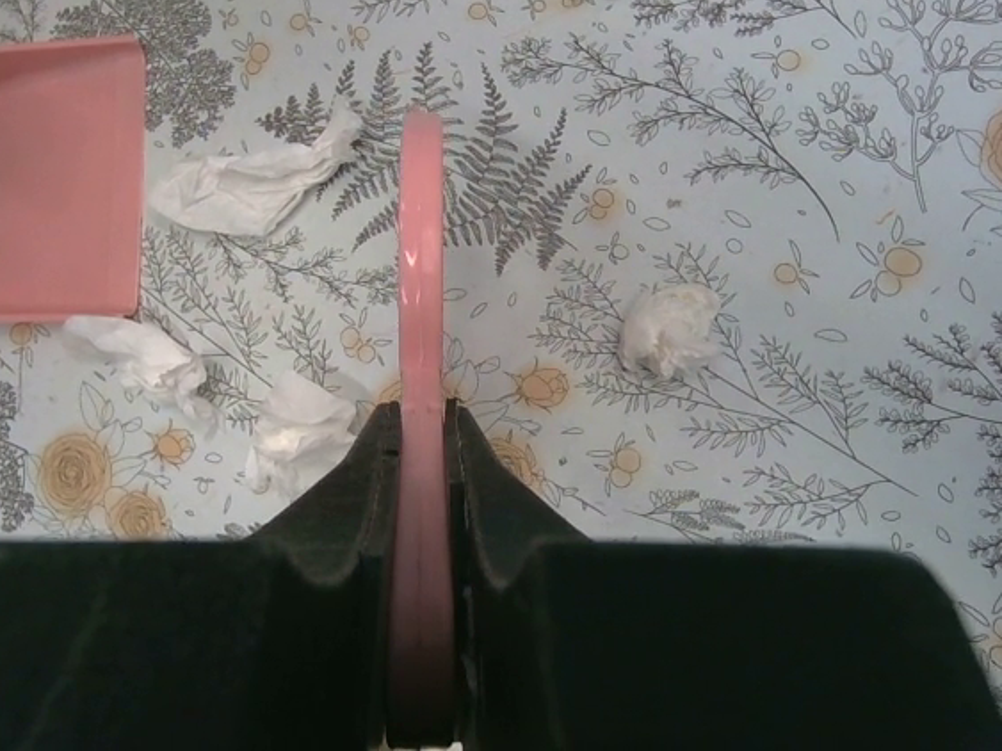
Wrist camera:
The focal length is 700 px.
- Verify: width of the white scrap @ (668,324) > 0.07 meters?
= nope
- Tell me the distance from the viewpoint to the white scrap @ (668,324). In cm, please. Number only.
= 25.9
